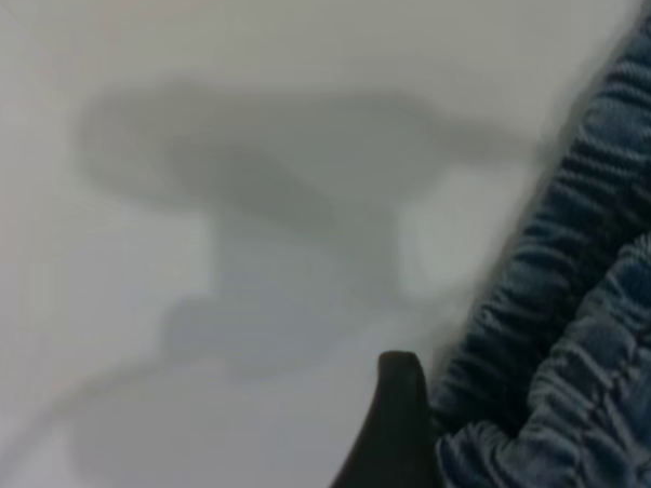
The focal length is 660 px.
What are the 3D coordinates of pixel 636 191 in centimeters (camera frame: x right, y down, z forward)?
(7.8, -1.3, 16.7)

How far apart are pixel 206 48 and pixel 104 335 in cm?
7.5

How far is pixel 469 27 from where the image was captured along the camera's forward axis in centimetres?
17.6

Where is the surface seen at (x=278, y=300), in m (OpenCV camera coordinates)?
(-0.012, 0.015, 0.171)

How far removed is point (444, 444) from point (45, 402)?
97 millimetres

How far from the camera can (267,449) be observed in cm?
17.3

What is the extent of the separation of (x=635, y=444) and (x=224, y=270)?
4.34 inches

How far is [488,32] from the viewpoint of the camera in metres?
0.177

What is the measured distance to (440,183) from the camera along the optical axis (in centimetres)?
17.6

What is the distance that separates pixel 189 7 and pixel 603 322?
126mm

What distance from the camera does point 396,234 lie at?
0.575 feet

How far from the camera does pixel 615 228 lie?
0.168 m

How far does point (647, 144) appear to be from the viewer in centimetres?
16.8

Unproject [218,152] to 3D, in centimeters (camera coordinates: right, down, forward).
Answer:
(-2.7, -2.3, 16.7)

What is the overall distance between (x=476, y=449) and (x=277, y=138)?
0.090 metres

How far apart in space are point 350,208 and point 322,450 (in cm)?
6.5

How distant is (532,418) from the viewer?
15.0 centimetres

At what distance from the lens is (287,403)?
173 millimetres
